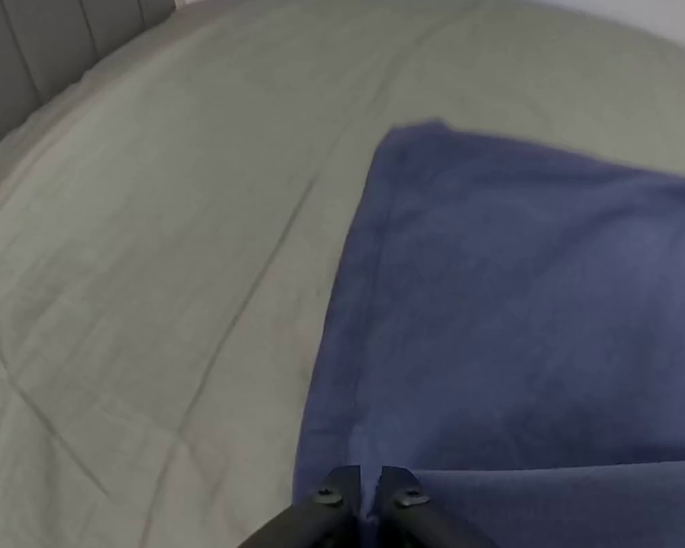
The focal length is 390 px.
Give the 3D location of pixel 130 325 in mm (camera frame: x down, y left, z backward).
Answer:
(25, 111, -182)

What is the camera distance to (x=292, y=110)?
303mm

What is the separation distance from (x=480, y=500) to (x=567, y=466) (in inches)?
1.57

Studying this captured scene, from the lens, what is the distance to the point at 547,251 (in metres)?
0.19

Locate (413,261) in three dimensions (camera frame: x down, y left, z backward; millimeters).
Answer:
(-7, -35, -192)

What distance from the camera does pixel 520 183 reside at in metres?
0.23

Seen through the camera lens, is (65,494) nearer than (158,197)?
Yes

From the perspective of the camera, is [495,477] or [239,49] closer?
[495,477]

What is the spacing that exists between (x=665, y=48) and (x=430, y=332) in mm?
840

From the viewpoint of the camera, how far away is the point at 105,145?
12.20 inches

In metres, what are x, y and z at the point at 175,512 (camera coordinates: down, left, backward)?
(0.092, 0.068, -0.125)

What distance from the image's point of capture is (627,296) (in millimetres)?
168

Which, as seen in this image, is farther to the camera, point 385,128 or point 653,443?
point 385,128

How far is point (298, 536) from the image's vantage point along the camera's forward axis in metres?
0.07

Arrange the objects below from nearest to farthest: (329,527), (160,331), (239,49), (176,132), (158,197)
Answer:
(329,527) → (160,331) → (158,197) → (176,132) → (239,49)

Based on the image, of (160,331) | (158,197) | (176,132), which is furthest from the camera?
(176,132)

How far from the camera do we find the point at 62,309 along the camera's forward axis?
194mm

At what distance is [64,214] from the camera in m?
0.25

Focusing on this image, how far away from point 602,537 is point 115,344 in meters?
0.24

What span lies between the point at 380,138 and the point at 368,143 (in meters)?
0.01

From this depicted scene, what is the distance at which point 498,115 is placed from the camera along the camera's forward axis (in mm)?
282

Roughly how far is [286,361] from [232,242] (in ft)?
0.27

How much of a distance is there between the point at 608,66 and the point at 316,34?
37.9cm
